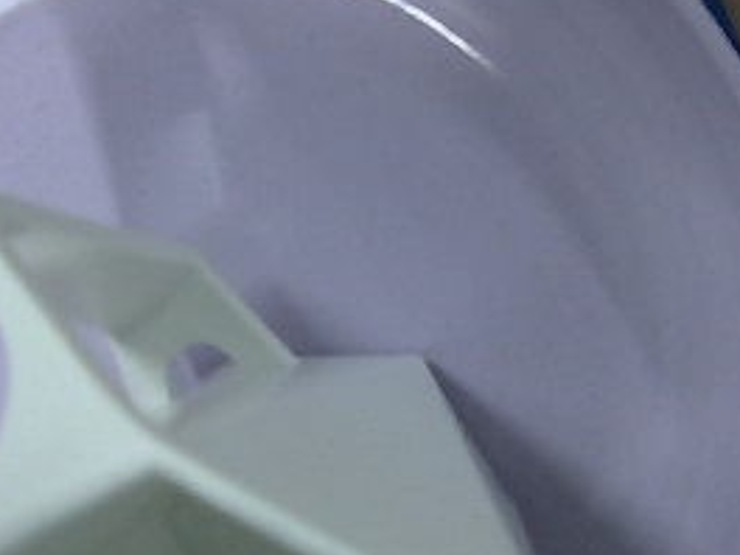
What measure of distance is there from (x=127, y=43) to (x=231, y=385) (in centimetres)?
6.0

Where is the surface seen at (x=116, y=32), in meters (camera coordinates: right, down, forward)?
(-0.042, -0.041, 0.217)

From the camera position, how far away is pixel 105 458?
0.16 meters

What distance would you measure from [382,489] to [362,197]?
0.06 metres

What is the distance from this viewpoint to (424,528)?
0.17 m

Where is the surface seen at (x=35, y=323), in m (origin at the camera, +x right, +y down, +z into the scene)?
(-0.043, 0.006, 0.170)

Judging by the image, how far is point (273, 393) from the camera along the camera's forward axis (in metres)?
0.20

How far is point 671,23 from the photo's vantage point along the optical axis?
0.20 metres

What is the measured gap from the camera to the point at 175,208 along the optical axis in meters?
0.22

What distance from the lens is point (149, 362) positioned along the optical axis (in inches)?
8.48

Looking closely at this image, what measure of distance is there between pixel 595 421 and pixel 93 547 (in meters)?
0.09

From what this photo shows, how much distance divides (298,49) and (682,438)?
94mm

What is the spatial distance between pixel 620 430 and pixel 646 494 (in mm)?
12

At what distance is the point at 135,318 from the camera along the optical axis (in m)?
0.21

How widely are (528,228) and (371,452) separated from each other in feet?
0.18

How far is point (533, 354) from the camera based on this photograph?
0.741 feet

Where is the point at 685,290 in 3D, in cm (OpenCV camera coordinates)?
(5.3, 0.2, 21.6)

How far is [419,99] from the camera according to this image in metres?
0.22
